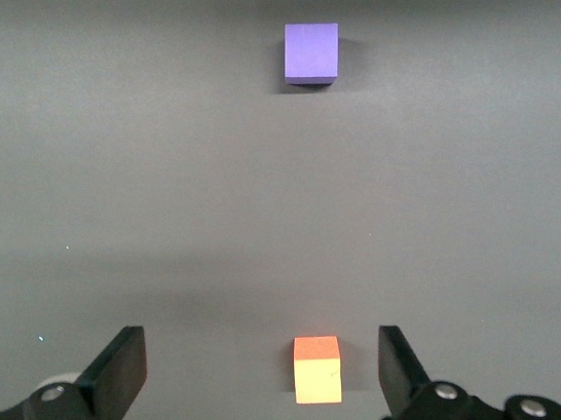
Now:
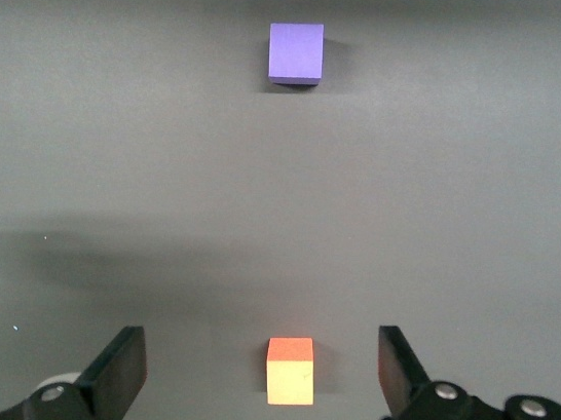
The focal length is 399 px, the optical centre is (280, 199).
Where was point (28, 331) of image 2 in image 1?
[53, 341]
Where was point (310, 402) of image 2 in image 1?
[339, 399]
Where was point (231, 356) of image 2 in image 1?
[257, 358]
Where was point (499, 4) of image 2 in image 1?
out of view
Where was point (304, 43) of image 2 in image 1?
[319, 43]
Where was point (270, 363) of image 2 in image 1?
[297, 362]
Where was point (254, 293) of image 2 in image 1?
[277, 293]
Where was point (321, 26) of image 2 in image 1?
[335, 25]
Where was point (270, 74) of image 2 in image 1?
[287, 75]
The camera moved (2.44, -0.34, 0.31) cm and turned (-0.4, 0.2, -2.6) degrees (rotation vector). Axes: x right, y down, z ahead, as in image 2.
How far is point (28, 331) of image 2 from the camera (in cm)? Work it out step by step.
Same point in image 1: (53, 341)
Lens distortion: small
Corrected for the turn = (53, 341) rotated by (0.4, -0.2, 2.6) degrees = (46, 328)
Shift in x = 46 − 28 = 18 px
Pixels from centre = 46 − 280 = -234 px
Depth = (focal length × move right − pixels from centre × move ahead) / shift = (399 × 2.44 − (-234) × 0.31) / 18 = (973.56 − (-72.54)) / 18 = 1046.1 / 18 = 58.1 cm
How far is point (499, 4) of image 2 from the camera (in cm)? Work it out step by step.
Same point in image 1: out of view, so can't triangulate
Estimated depth ≈ 48.8 cm
